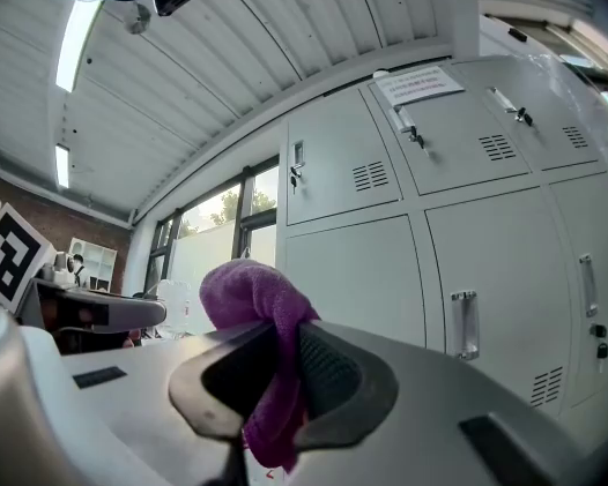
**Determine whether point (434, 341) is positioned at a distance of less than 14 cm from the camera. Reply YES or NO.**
NO

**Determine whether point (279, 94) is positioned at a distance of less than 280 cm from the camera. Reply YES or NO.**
YES

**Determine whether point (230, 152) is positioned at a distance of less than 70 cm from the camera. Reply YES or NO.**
NO

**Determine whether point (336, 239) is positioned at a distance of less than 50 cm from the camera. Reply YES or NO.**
YES

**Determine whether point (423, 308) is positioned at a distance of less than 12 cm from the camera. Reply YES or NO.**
NO

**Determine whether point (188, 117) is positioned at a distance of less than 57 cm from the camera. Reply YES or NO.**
NO

